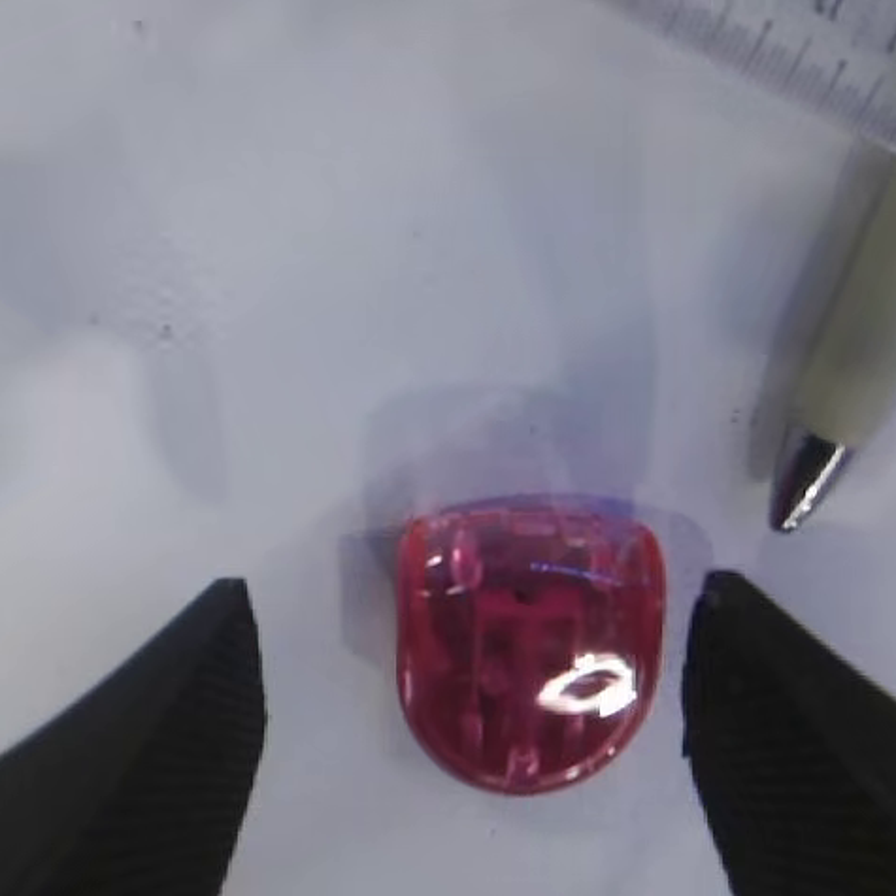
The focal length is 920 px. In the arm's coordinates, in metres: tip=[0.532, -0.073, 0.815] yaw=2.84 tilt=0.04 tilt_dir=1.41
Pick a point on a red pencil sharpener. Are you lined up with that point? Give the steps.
Red pencil sharpener: at (532, 642)
Where the gripper would land: (467, 580)
Error right in the picture ≈ 0.009 m
Error up in the picture ≈ -0.008 m
Picture right, in the arm's axes = (cos(yaw), sin(yaw)) = (cos(2.84), sin(2.84)) = (-0.955, 0.297)
Picture up, in the arm's axes = (-sin(yaw), cos(yaw)) = (-0.297, -0.955)
Move = error right × picture right + error up × picture up = 0.009 × (-0.955, 0.297) + (-0.008) × (-0.297, -0.955) = (-0.006, 0.010) m
Goal = tip + move = (0.532, -0.073) + (-0.006, 0.010) = (0.526, -0.063) m
Distance to move = √((-0.006)² + 0.010²) = 0.012 m
Lined up (within 0.02 m)? 0.012 < 0.02, so yes
